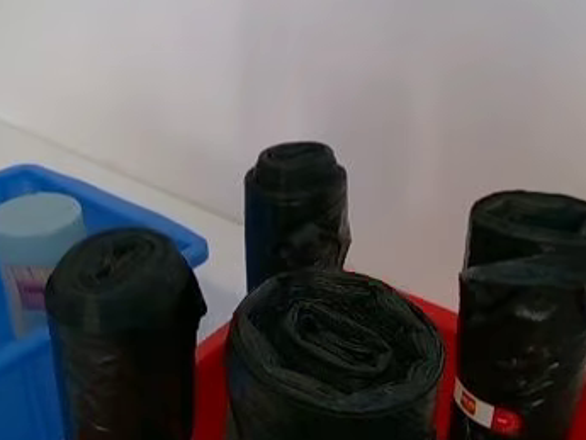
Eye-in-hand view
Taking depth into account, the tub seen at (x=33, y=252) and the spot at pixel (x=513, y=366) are 25.6 cm apart.
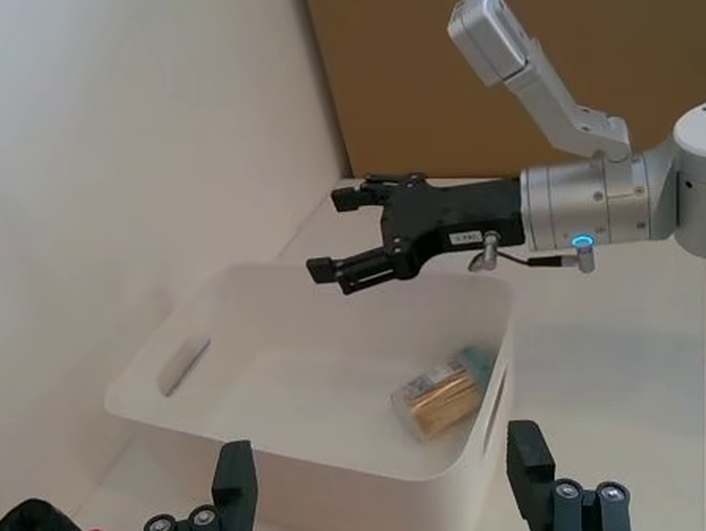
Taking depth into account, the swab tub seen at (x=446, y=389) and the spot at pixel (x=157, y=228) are 33.0 cm apart.
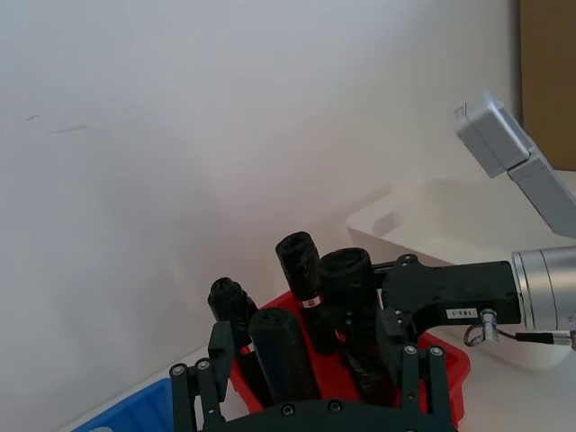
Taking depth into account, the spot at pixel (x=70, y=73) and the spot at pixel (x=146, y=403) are 38.0 cm apart.
